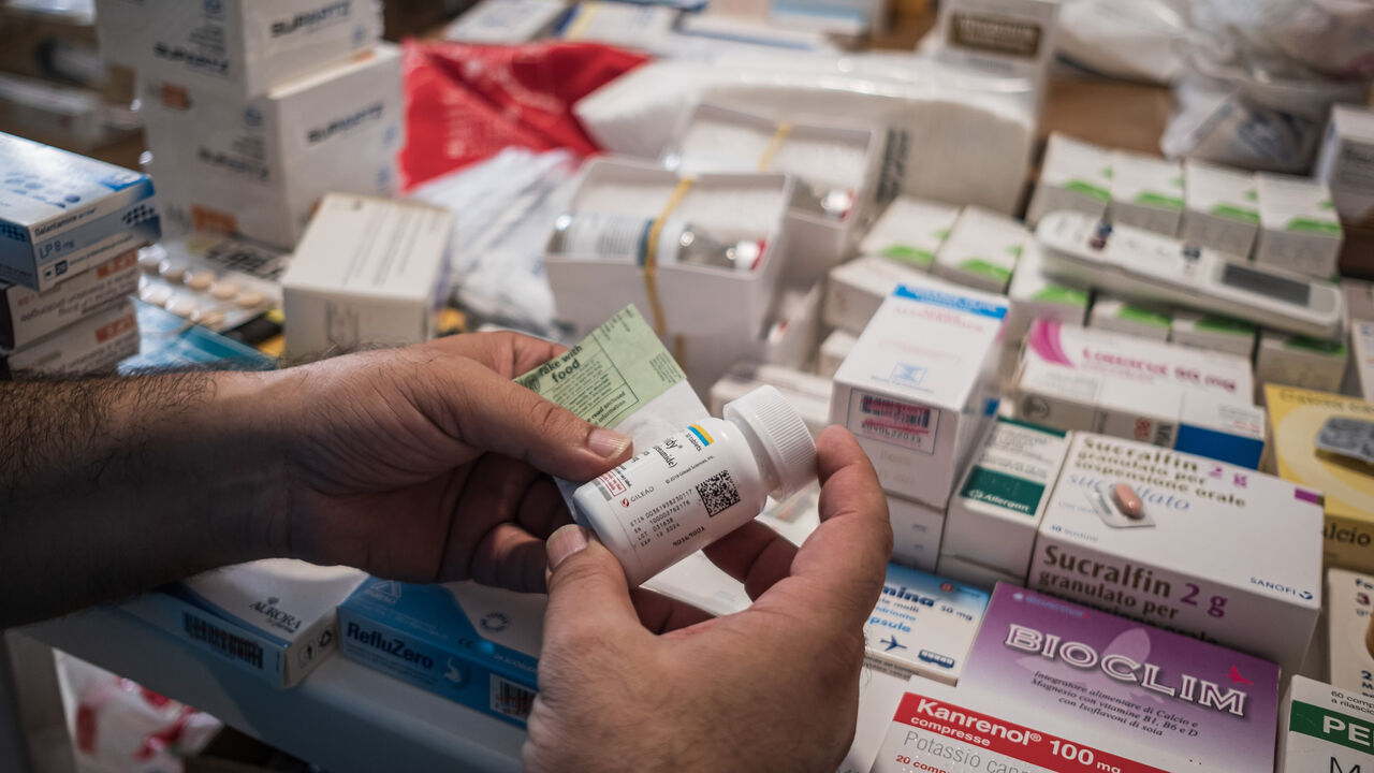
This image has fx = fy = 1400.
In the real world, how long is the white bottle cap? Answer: 0.038 m
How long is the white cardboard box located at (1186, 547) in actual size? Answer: 0.114 m
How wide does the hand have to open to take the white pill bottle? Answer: 0.038 m
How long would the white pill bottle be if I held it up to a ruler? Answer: 0.079 m
